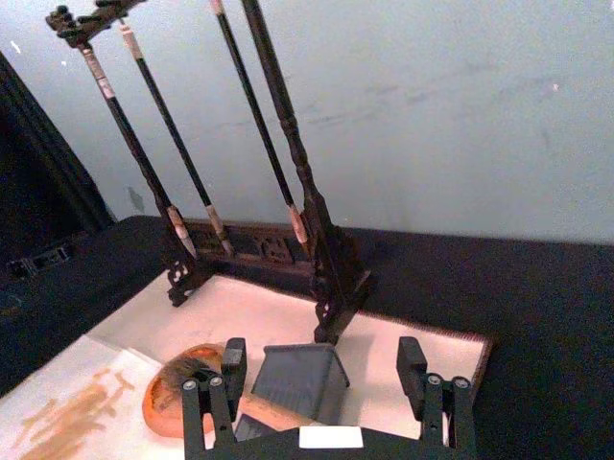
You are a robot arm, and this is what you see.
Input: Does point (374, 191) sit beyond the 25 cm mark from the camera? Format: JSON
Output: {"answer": true}
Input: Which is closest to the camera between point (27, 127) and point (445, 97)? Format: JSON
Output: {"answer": "point (445, 97)"}
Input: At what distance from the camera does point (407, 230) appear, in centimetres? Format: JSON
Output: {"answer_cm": 49.4}
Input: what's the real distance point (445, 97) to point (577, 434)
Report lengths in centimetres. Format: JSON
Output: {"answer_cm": 29.7}
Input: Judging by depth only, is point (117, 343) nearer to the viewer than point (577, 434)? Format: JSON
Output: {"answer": false}
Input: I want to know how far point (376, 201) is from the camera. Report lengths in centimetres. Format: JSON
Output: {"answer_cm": 49.9}
